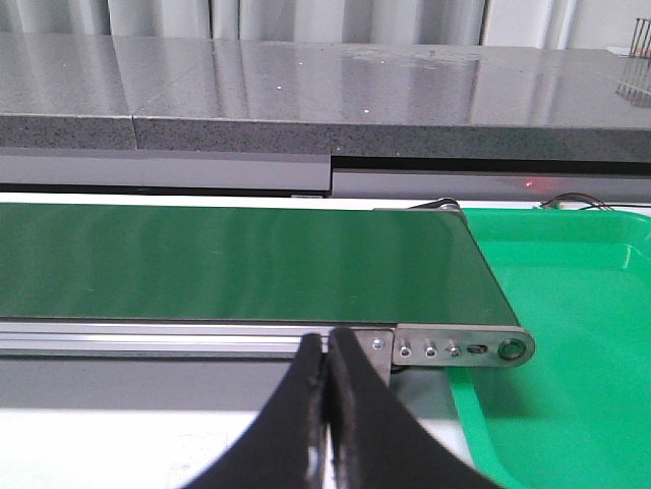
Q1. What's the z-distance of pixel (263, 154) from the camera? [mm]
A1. 583 millimeters.

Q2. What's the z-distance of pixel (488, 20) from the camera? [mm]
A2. 1050 millimeters.

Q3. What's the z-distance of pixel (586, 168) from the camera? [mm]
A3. 602 millimeters.

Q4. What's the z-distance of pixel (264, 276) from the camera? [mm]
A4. 332 millimeters.

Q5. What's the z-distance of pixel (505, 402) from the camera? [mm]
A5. 328 millimeters.

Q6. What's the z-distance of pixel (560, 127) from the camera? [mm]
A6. 557 millimeters.

